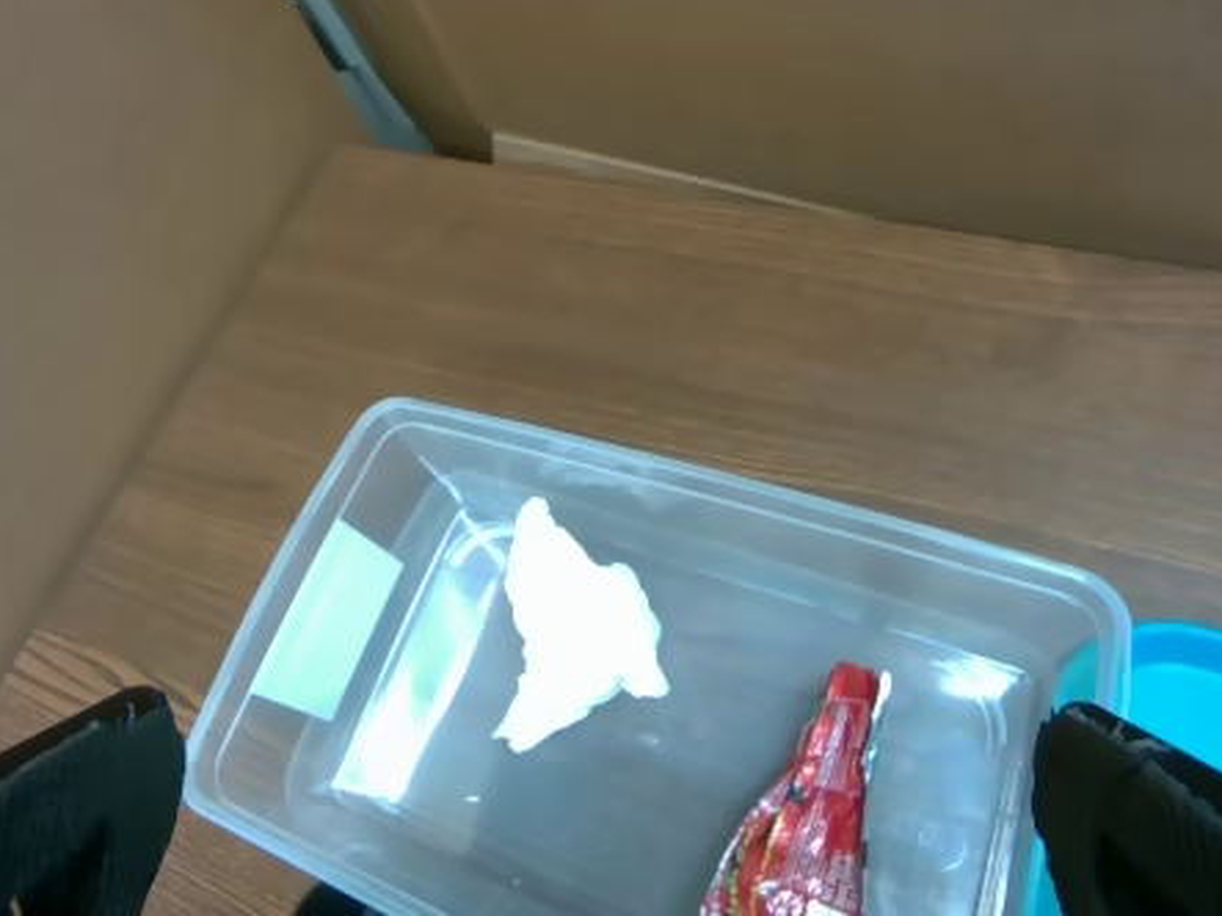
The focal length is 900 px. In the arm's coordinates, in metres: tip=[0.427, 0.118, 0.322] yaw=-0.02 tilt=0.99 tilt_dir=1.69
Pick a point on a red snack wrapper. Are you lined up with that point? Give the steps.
Red snack wrapper: at (795, 859)
Where the gripper would land if it went straight down: (766, 877)
Gap right in the image ≈ 0.012 m
Gap up in the image ≈ 0.006 m
Image right, in the arm's axes = (cos(yaw), sin(yaw)) = (cos(-0.02), sin(-0.02)) = (1.000, -0.020)
Image up, in the arm's axes = (-sin(yaw), cos(yaw)) = (0.020, 1.000)
Move = gap right * image right + gap up * image up = 0.012 * (1.000, -0.020) + 0.006 * (0.020, 1.000) = (0.012, 0.006) m
New position = tip + move = (0.427, 0.118) + (0.012, 0.006) = (0.439, 0.124) m
Length of the move = sqrt(0.012^2 + 0.006^2) = 0.013 m
Lined up (within 0.02 m)? 0.013 < 0.02, so yes
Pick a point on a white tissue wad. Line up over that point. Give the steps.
White tissue wad: at (583, 613)
Where the gripper would land if it went straight down: (766, 877)
Gap right in the image ≈ -0.071 m
Gap up in the image ≈ 0.105 m
Image right, in the arm's axes = (cos(yaw), sin(yaw)) = (cos(-0.02), sin(-0.02)) = (1.000, -0.020)
Image up, in the arm's axes = (-sin(yaw), cos(yaw)) = (0.020, 1.000)
Move = gap right * image right + gap up * image up = -0.071 * (1.000, -0.020) + 0.105 * (0.020, 1.000) = (-0.069, 0.106) m
New position = tip + move = (0.427, 0.118) + (-0.069, 0.106) = (0.358, 0.224) m
Length of the move = sqrt((-0.069)^2 + 0.106^2) = 0.126 m
Lined up to begin with (within 0.02 m)? 0.126 >= 0.02, so no
